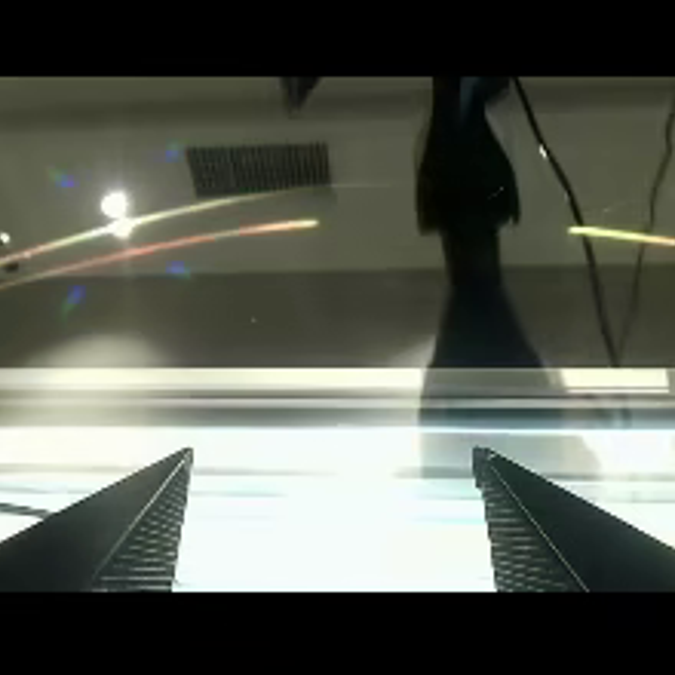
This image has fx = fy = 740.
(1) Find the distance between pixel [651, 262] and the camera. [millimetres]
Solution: 248 mm.
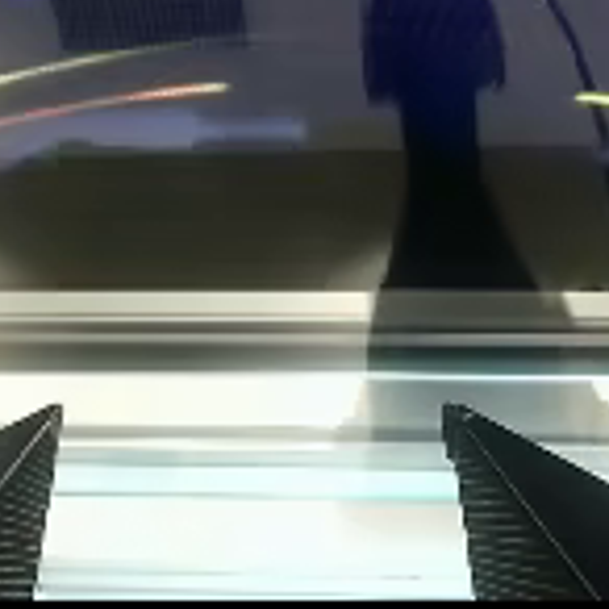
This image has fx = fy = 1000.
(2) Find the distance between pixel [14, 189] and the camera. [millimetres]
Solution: 274 mm.
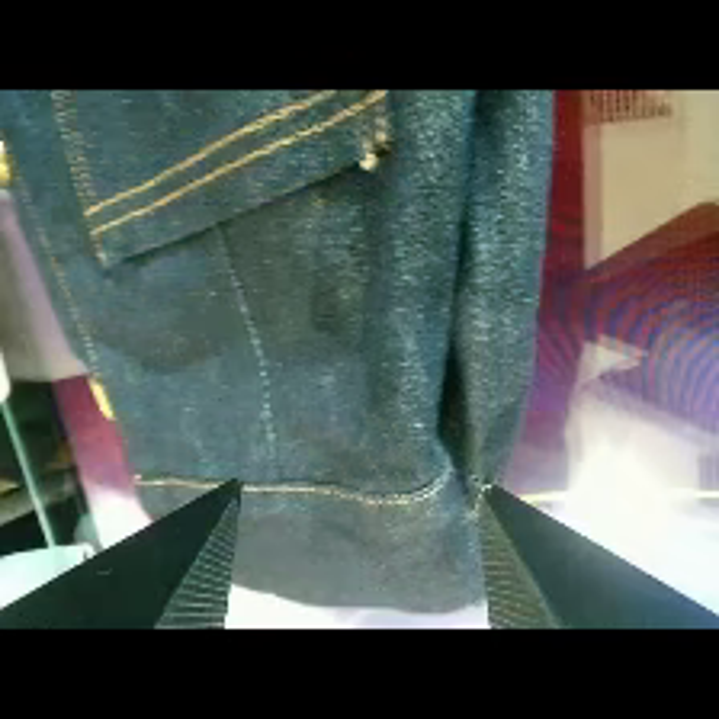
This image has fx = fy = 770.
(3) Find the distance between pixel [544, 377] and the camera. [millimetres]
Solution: 196 mm.
